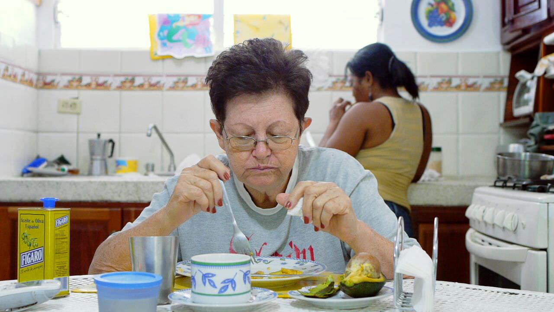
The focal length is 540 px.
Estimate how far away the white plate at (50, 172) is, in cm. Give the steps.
Edges: (29, 172), (67, 172)
Real size ~ 19.9 cm
Size in the image = 67 - 29 = 38 px
Distance = focal length * real size / size in the image = 540 * 19.9 / 38 = 282.8 cm
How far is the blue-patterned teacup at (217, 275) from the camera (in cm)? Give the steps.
Edges: (190, 279), (250, 279)
Real size ~ 8.3 cm
Size in the image = 250 - 190 = 60 px
Distance = focal length * real size / size in the image = 540 * 8.3 / 60 = 74.7 cm
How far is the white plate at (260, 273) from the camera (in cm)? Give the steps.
Edges: (175, 271), (325, 271)
Real size ~ 30.1 cm
Size in the image = 325 - 175 = 150 px
Distance = focal length * real size / size in the image = 540 * 30.1 / 150 = 108.4 cm
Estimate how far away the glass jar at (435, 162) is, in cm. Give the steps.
Edges: (440, 146), (440, 175)
Real size ~ 16.1 cm
Size in the image = 175 - 146 = 29 px
Distance = focal length * real size / size in the image = 540 * 16.1 / 29 = 299.8 cm
